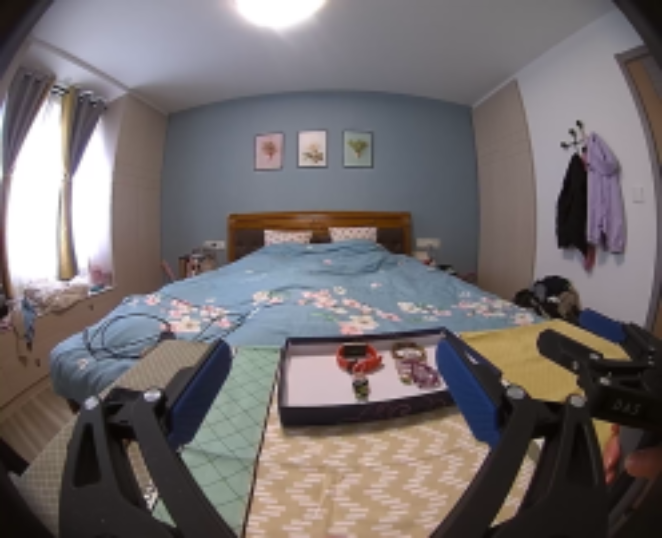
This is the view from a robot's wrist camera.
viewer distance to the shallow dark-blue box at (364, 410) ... 0.25 meters.
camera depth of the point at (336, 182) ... 2.44 meters.
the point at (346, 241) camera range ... 2.21 meters.
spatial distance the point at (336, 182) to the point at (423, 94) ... 1.48 meters.
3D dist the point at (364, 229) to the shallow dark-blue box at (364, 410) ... 2.10 meters.
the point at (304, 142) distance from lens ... 2.37 meters.
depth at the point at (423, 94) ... 2.25 meters.
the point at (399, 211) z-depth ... 2.50 meters.
